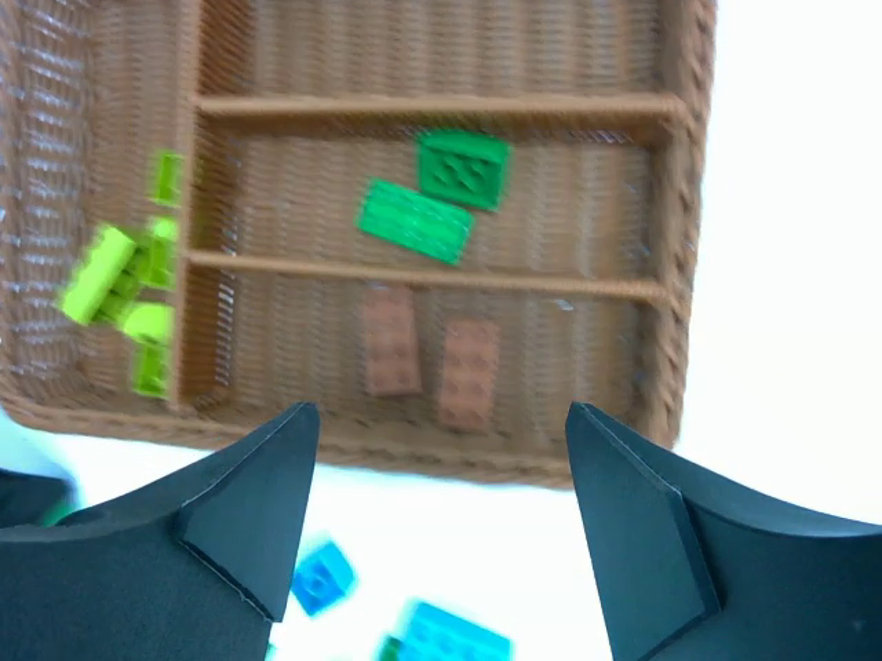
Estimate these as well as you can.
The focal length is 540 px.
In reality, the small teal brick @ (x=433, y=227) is 31 mm wide.
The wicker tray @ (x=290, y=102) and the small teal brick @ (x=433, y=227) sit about 102 mm from each other.
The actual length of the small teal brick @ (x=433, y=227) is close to 66 mm.
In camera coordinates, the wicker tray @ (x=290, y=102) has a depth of 285 mm.
